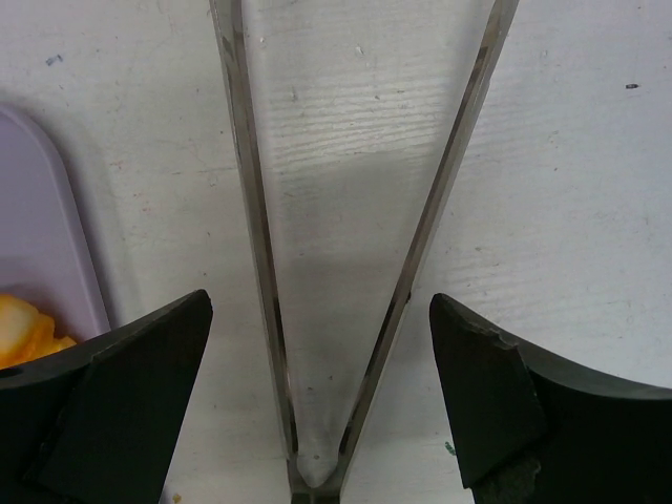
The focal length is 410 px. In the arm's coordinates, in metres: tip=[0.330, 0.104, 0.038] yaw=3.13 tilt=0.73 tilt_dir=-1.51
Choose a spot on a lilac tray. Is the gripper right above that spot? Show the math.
Lilac tray: pixel (45, 259)
Spot straight below the gripper: (325, 287)
Gap right in the picture ≈ -0.120 m
Gap up in the picture ≈ 0.011 m
Picture right, in the arm's axes = (cos(yaw), sin(yaw)) = (cos(3.13), sin(3.13)) = (-1.000, 0.012)
Picture up, in the arm's axes = (-sin(yaw), cos(yaw)) = (-0.012, -1.000)
Move = gap right × picture right + gap up × picture up = -0.120 × (-1.000, 0.012) + 0.011 × (-0.012, -1.000) = (0.120, -0.012) m
Target = tip + move = (0.330, 0.104) + (0.120, -0.012) = (0.450, 0.092) m
Distance to move = √(0.120² + (-0.012)²) = 0.121 m
Lined up (within 0.02 m)? 0.121 ≥ 0.02, so no
